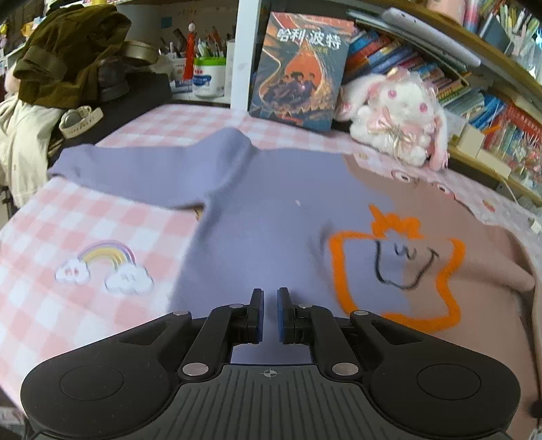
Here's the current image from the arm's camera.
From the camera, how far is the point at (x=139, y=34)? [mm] ~558 mm.
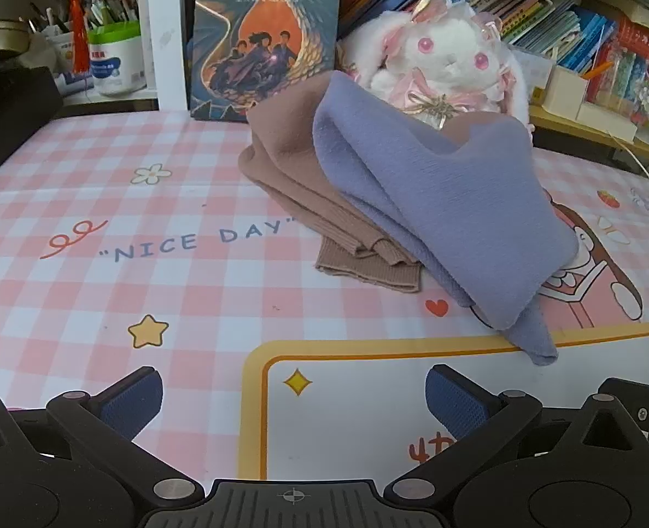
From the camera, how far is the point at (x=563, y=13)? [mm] ~453 mm.
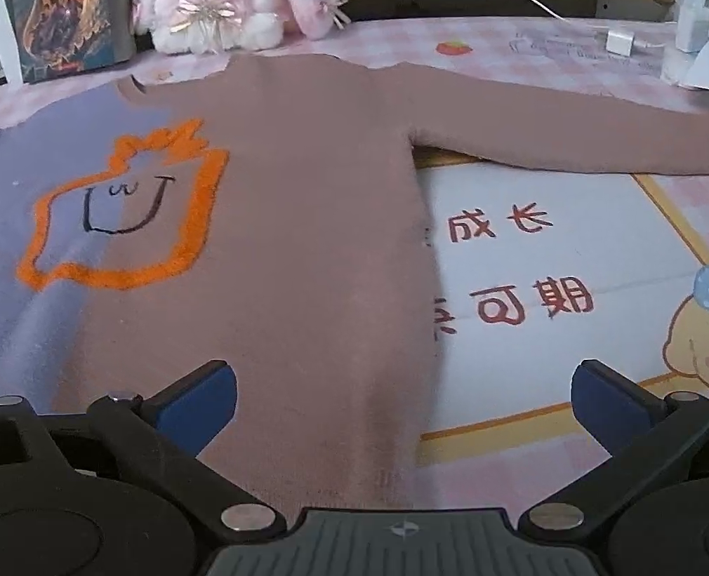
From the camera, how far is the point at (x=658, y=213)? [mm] ~290 mm.
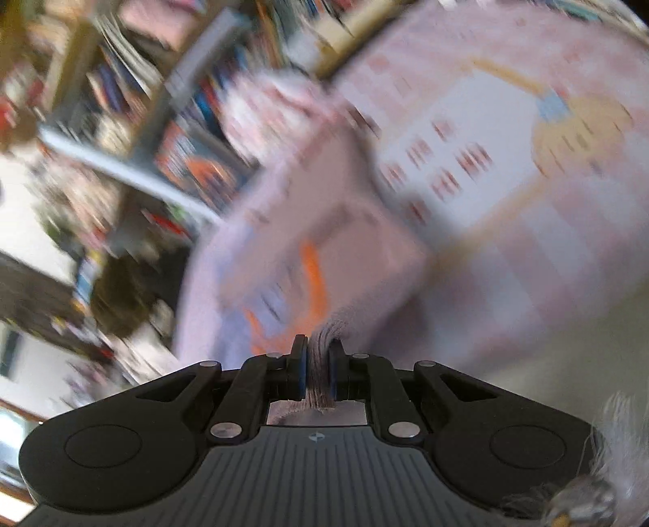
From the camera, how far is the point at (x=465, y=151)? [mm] ~238 mm.
